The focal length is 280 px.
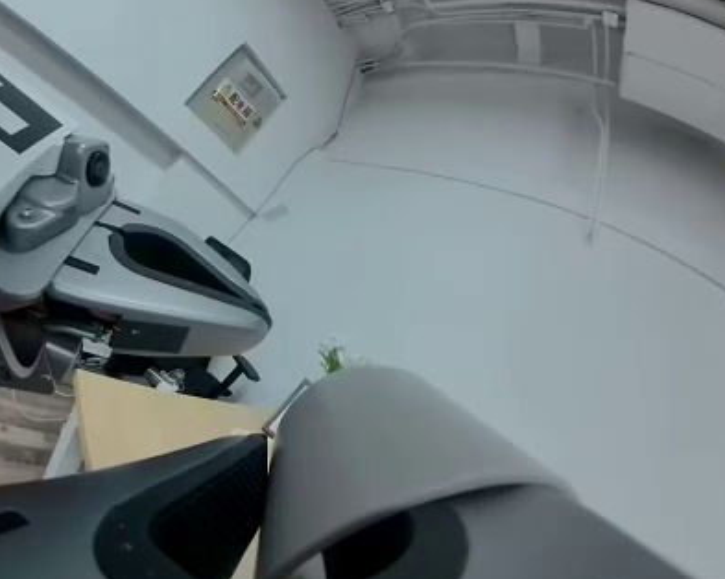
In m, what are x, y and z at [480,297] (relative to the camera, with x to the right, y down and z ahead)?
(0.499, 0.031, 1.192)

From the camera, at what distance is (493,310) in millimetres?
1151

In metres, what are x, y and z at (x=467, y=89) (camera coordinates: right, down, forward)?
(0.760, -1.304, 1.674)

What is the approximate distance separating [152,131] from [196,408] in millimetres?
1508

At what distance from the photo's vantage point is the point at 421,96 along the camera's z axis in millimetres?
1808

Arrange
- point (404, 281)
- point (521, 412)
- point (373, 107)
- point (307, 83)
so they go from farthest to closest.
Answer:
point (373, 107) → point (307, 83) → point (404, 281) → point (521, 412)

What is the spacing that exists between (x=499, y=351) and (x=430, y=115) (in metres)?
1.492

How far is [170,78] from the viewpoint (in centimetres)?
103.4

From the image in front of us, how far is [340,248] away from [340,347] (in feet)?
2.789

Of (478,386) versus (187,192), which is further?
(187,192)

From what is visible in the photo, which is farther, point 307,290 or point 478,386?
point 307,290

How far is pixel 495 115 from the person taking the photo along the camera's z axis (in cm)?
151.8

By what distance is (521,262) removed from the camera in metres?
1.182

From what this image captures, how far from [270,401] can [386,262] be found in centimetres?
94.1

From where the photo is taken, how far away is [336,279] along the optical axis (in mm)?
1493

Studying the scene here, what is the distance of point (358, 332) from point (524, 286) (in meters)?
0.745

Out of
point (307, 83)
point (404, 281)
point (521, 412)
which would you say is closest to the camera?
point (521, 412)

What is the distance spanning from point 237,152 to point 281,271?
81.9 centimetres

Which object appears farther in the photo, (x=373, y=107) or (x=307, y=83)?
(x=373, y=107)

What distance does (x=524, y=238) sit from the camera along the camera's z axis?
1.215 m

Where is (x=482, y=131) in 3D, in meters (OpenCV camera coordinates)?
(0.721, -0.888, 1.513)

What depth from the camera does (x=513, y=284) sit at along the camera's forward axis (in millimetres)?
1161

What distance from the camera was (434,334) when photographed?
1.200 metres
